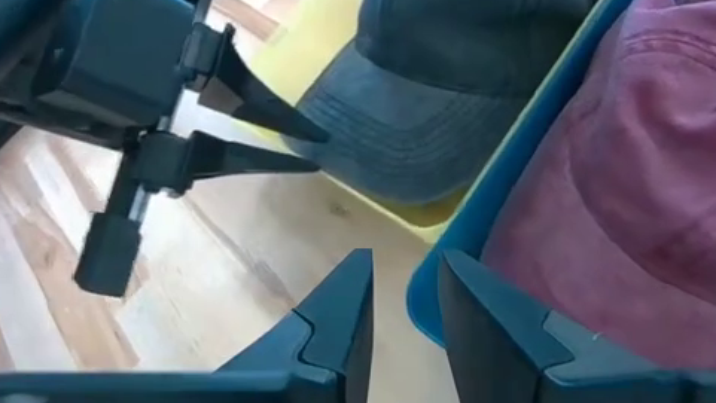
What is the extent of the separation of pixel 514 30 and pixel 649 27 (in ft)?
0.281

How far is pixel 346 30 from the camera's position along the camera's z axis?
40.8 cm

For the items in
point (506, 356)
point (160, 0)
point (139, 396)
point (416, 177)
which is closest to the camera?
point (139, 396)

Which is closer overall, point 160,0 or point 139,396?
point 139,396

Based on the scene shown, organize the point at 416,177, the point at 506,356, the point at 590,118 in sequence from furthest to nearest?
1. the point at 416,177
2. the point at 590,118
3. the point at 506,356

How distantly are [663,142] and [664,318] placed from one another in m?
0.073

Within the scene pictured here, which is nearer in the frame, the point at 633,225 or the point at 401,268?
the point at 633,225

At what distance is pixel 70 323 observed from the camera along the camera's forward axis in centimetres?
38.4

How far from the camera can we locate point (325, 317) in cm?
7.3

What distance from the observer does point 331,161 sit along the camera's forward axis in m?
0.299

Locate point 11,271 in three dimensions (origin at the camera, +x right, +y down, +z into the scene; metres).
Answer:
(-0.308, 0.062, 0.434)

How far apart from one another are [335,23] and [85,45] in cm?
28.3

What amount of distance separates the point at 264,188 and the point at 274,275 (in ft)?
0.235

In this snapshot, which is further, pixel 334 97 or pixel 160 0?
pixel 334 97

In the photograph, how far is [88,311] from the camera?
1.254ft

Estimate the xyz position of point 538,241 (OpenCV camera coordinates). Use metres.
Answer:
(0.084, 0.019, 0.223)

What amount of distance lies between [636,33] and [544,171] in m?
0.070

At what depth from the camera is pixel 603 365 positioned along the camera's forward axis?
0.058 meters

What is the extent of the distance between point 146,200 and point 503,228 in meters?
0.172

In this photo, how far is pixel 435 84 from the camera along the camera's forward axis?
0.957 feet

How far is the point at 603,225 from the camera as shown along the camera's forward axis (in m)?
0.204

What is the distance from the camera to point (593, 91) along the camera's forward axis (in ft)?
0.691

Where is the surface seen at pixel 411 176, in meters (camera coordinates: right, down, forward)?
(0.031, -0.015, 0.282)
